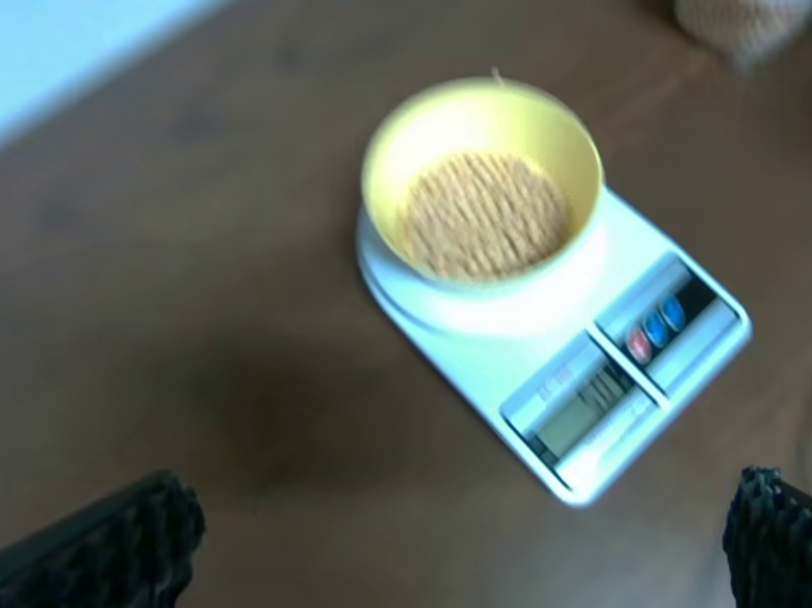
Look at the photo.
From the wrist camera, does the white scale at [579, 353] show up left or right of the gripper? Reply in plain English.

To bring the tool in line with the white scale at [579, 353], nudge it right.

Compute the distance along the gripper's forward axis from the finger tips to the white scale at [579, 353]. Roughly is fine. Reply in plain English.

The approach depth from the fingertips to the white scale at [579, 353] is about 19 cm.

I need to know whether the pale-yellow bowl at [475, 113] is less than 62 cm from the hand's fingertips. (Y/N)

Y.

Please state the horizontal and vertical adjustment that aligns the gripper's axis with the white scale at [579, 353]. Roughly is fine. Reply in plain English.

The alignment correction needed for the white scale at [579, 353] in the tool frame is 6 cm to the right and 8 cm down.

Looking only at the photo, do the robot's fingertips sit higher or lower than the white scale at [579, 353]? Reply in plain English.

In the photo, the robot's fingertips appear lower than the white scale at [579, 353].

